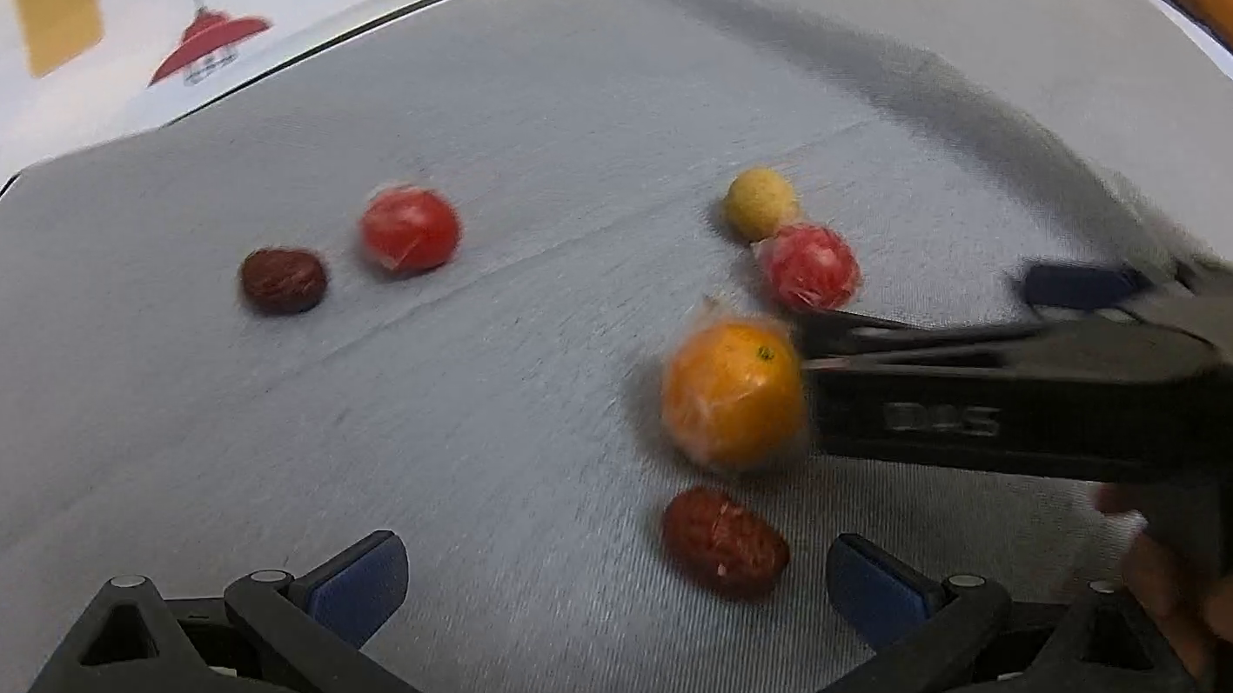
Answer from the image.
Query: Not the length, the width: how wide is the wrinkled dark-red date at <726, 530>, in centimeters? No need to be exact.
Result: 2 cm
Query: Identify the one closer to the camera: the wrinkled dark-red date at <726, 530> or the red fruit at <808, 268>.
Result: the wrinkled dark-red date
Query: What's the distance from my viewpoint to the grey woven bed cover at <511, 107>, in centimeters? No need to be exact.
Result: 25 cm
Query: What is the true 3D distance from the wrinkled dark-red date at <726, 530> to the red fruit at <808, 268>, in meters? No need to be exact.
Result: 0.09 m
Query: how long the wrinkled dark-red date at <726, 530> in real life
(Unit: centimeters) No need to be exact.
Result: 3 cm
